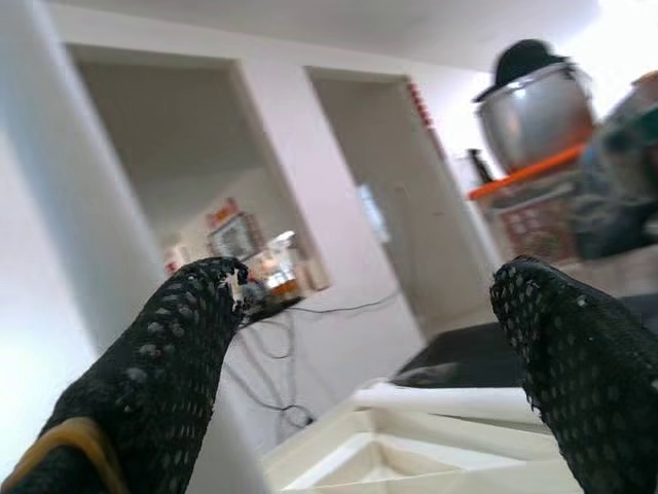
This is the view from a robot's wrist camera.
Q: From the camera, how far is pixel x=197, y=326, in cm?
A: It's roughly 7cm from the lens.
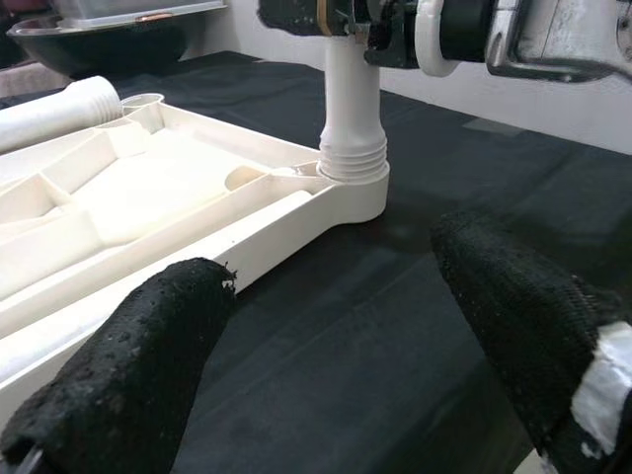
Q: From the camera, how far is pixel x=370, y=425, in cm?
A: It's roughly 17cm from the lens.
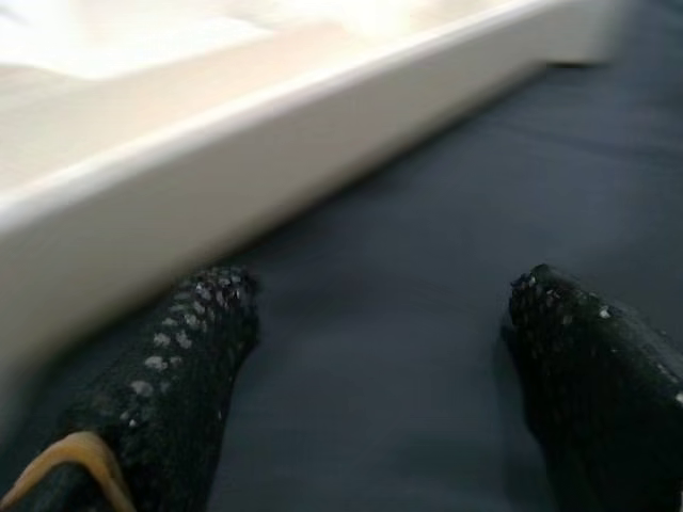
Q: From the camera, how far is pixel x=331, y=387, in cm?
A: It's roughly 9cm from the lens.
